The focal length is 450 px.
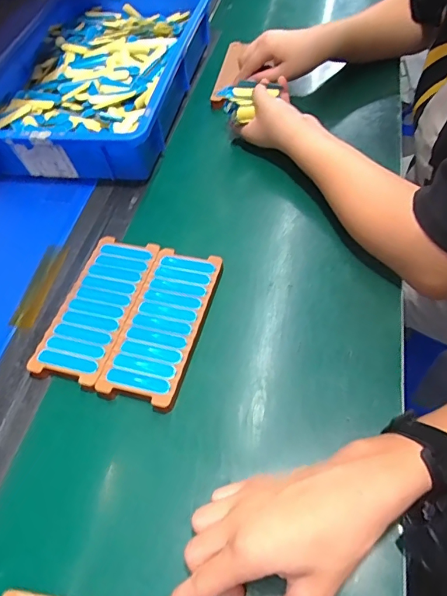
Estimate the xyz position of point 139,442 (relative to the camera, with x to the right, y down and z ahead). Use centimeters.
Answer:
(-7.3, 12.6, 39.3)

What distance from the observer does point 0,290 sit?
0.523 metres

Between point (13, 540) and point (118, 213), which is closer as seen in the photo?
point (13, 540)

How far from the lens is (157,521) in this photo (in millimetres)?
353

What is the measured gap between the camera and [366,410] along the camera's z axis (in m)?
0.392

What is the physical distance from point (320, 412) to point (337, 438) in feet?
0.084

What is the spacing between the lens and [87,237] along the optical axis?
21.48 inches

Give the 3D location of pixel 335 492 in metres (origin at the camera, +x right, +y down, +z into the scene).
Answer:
(0.072, 0.126, 0.292)

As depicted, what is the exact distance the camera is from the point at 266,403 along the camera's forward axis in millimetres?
408

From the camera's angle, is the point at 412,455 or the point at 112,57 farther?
the point at 112,57

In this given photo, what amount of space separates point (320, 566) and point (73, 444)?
228 mm

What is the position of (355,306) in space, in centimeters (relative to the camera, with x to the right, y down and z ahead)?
(13.2, 0.8, 45.4)

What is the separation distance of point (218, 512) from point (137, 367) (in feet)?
0.502

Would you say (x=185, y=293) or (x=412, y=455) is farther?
(x=185, y=293)

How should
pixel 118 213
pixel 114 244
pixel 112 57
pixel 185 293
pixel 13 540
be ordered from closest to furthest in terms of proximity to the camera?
pixel 13 540, pixel 185 293, pixel 114 244, pixel 118 213, pixel 112 57

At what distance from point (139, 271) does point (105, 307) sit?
2.15 inches

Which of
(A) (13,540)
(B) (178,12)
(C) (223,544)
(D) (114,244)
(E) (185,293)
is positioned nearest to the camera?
(C) (223,544)

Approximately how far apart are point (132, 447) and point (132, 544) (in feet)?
0.251

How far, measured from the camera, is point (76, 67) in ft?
2.156

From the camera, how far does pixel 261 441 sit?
388mm

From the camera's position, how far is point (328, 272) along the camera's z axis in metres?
0.480

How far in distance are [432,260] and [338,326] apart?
0.342ft

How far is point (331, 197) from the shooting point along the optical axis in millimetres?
513
